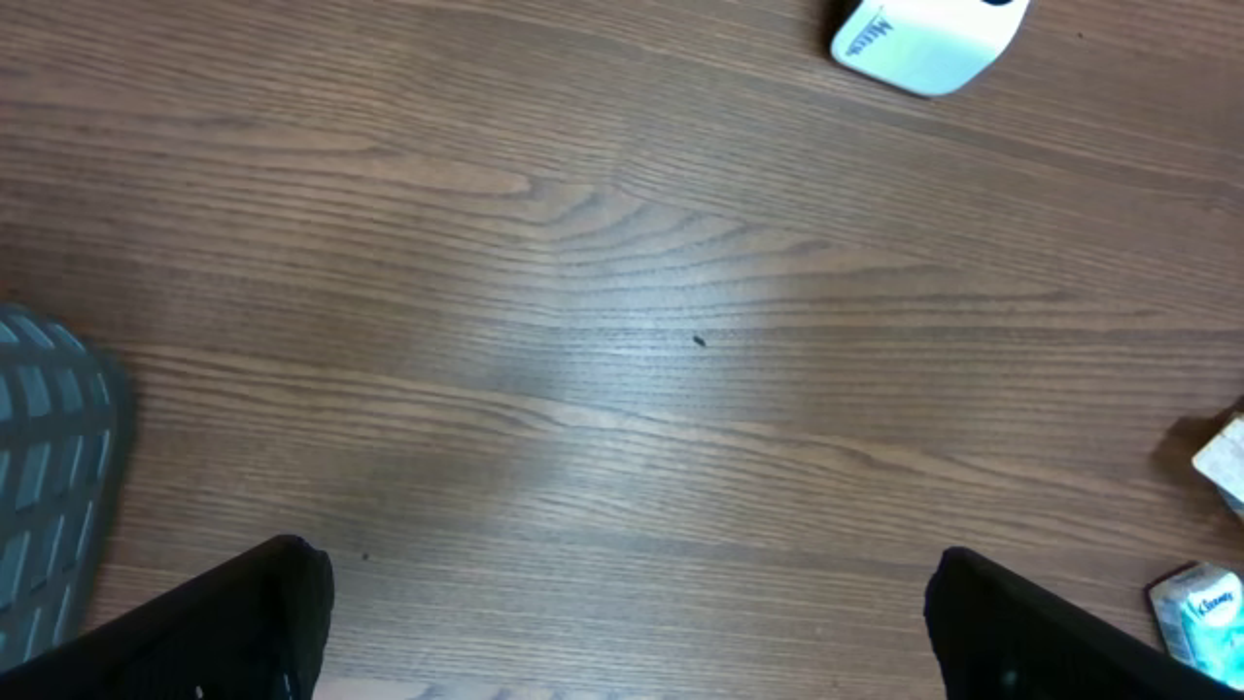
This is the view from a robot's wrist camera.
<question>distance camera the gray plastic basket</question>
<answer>254mm</answer>
